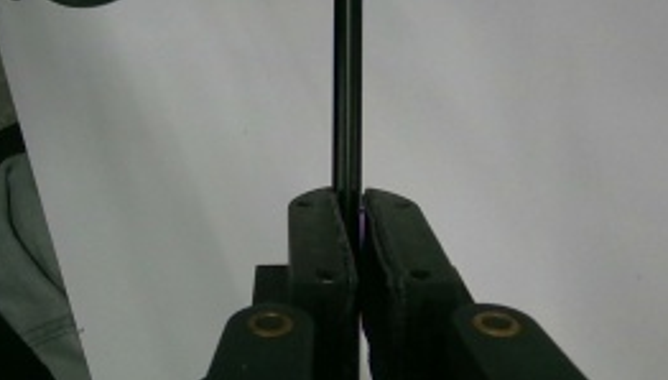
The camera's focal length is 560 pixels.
the depth at pixel x=169, y=67 (inches)? Answer: ~9.3 inches
Estimate how far from the lens pixel x=75, y=146 is. Report lengths in inches. Answer: ~9.2 inches
Is pixel x=11, y=141 less than 12 inches out from the lens? Answer: Nope
Range to pixel x=304, y=251 (inches)? Answer: ~3.3 inches
Can you see whether pixel x=335, y=365 or pixel x=608, y=218 is farther from the camera? Answer: Pixel x=608, y=218
Could you check if pixel x=345, y=54 is closer to the camera than 5.5 inches? Answer: Yep
Distance from pixel x=75, y=146 to pixel x=169, y=67 (inches)? Answer: ~2.1 inches
